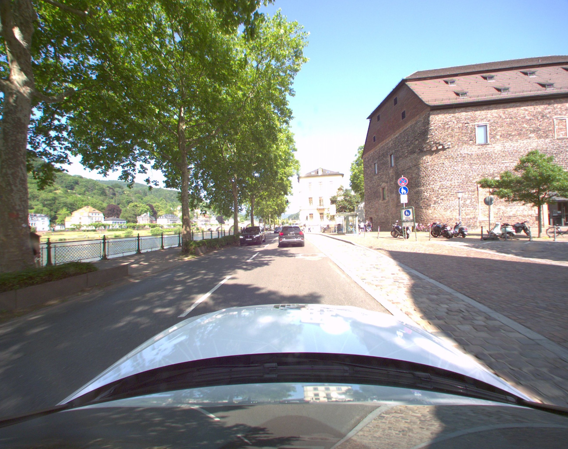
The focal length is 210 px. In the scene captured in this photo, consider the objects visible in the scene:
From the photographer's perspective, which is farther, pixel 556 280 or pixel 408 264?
pixel 408 264

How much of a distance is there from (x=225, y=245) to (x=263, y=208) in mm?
39664

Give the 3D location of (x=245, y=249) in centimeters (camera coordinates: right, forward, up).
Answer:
(-300, 1513, -184)

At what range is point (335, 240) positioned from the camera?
701 inches

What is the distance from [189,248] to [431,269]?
12.0 metres

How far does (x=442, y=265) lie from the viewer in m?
6.61

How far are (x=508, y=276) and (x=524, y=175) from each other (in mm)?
15357

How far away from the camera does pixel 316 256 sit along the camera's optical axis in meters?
9.70

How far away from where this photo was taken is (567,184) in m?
13.4

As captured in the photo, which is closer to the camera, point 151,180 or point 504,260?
point 504,260

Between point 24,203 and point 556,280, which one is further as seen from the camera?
point 24,203

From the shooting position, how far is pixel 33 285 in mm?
4863

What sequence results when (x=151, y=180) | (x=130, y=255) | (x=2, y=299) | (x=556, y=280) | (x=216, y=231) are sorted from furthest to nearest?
(x=216, y=231) > (x=151, y=180) > (x=130, y=255) > (x=556, y=280) > (x=2, y=299)

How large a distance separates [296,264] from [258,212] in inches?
2107

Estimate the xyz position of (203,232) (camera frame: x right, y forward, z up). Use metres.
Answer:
(-9.47, 23.67, -1.07)

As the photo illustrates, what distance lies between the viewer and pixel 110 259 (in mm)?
11694

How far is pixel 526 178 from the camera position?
1467cm

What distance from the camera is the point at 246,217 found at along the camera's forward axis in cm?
6394

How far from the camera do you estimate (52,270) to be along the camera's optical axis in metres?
5.21

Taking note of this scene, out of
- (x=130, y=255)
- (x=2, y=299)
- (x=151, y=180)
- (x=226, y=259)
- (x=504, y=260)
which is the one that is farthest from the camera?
(x=151, y=180)

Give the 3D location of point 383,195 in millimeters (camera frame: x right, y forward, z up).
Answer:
(15655, 34789, 4508)

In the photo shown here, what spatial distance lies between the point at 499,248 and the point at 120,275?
15427mm

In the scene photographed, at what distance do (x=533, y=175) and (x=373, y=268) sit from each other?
53.8ft
